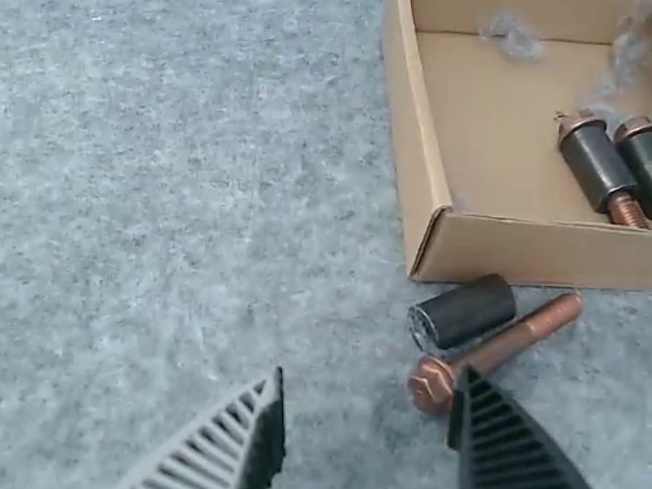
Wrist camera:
Okay, and how long is the loose sleeve at (462,309)? [inches] Tell me briefly.

About 1.4 inches.

Measure the width of the loose sleeve at (462,309) from the image. [inches] Tell me briefly.

About 0.6 inches.

please estimate depth for the loose sleeve at (462,309)
[inches] Tell me briefly.

About 7.0 inches from the camera.

